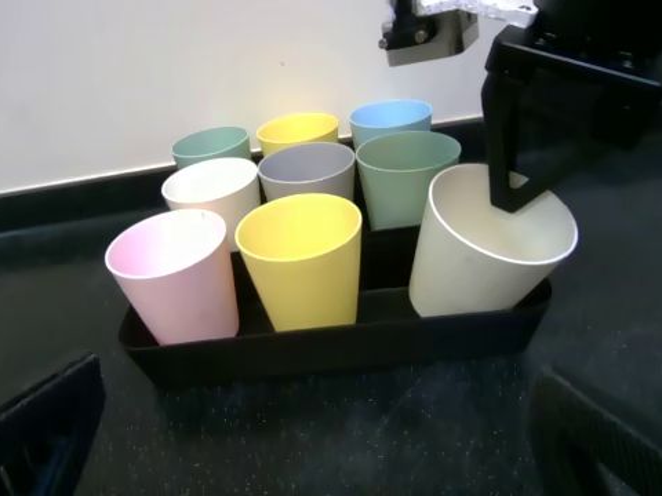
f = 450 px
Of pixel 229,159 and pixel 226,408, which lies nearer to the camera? Pixel 226,408
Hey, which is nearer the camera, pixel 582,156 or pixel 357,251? Pixel 582,156
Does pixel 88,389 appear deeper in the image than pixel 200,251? No
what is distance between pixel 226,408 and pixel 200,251 10.8cm
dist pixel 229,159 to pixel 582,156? 27.5cm
